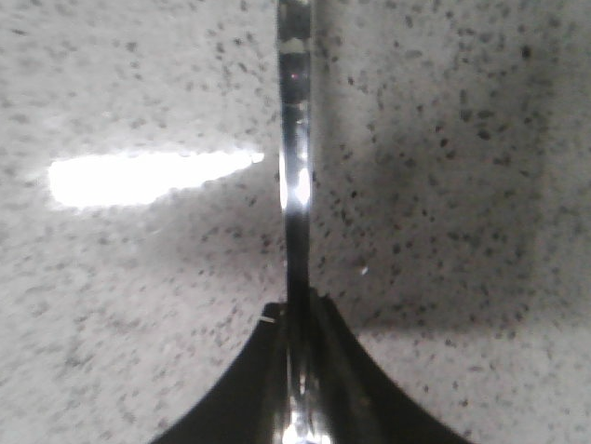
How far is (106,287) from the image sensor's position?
0.139 meters

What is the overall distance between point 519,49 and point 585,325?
82 mm

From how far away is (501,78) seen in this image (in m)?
0.114

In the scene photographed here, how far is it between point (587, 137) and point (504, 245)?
0.034m

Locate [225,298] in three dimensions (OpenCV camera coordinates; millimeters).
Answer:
(-21, 23, 138)

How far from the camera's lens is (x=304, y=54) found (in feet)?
0.269

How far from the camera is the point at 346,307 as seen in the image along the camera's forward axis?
13.8 centimetres

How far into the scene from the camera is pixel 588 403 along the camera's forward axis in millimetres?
146

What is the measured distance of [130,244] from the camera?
0.133 metres

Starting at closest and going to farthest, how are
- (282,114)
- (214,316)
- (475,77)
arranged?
(282,114)
(475,77)
(214,316)

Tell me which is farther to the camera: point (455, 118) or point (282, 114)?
point (455, 118)

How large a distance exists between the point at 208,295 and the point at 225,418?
0.072 m

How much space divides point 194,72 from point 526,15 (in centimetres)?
8.1

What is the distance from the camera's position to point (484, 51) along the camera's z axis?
0.366ft

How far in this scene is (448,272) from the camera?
132 millimetres

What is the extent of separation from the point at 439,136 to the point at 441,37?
0.024 metres

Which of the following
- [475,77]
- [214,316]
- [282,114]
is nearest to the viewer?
[282,114]

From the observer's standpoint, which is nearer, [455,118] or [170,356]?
[455,118]

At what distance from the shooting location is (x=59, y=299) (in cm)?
14.1

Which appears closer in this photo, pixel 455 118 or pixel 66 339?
pixel 455 118

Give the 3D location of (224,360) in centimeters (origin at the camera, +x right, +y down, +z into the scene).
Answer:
(-2.2, 4.4, 14.6)

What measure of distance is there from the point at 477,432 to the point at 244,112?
12.5cm

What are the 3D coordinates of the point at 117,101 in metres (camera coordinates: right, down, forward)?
(-0.046, -0.031, 0.119)
